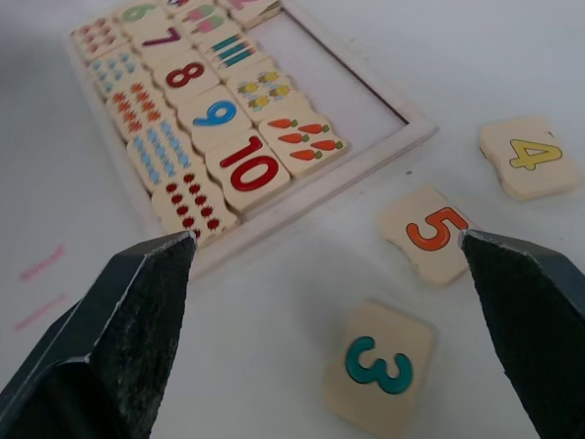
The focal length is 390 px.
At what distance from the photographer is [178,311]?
0.09 meters

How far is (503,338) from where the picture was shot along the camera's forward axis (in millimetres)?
83

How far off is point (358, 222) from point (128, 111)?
0.13 meters

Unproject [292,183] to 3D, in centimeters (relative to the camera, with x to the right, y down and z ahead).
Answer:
(0.0, -1.5, 16.3)

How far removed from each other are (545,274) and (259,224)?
0.344 feet

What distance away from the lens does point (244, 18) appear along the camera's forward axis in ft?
0.71

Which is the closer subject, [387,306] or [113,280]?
[113,280]

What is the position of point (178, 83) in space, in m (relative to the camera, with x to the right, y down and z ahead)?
(-0.060, -0.071, 0.198)

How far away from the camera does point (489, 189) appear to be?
150 mm

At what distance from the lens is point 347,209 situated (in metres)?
0.15

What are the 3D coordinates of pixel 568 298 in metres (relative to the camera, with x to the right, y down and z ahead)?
(0.047, 0.013, 0.065)

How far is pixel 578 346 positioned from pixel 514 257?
21 millimetres

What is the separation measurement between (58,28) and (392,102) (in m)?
0.22

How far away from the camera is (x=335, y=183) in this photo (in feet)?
0.53

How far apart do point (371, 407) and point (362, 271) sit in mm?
46

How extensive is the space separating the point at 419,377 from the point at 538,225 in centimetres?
7.2

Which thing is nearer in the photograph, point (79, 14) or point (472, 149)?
point (472, 149)

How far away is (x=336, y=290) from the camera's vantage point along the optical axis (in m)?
0.14

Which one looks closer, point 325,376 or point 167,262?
point 167,262

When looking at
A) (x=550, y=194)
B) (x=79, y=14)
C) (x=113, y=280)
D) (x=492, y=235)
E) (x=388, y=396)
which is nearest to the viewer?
(x=113, y=280)

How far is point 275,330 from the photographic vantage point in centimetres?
13.7

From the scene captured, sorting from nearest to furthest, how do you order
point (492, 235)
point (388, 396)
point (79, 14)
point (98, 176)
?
point (492, 235) → point (388, 396) → point (98, 176) → point (79, 14)

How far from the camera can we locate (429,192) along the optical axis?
15.2 cm
